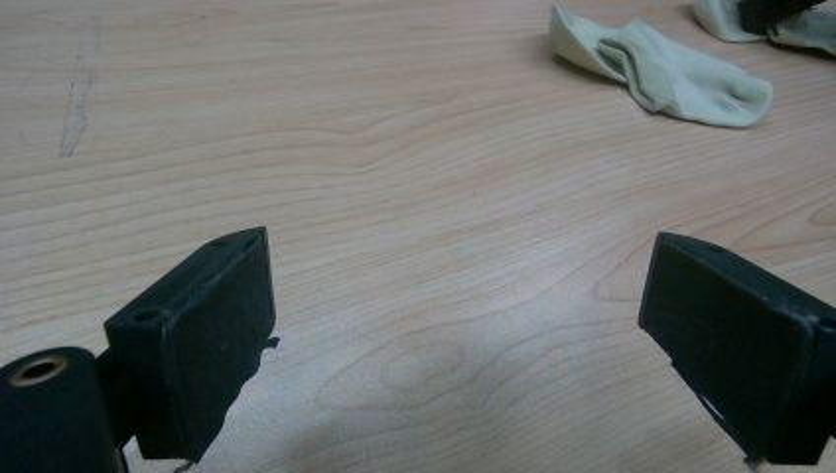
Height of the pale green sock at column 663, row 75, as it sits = 0.025 m
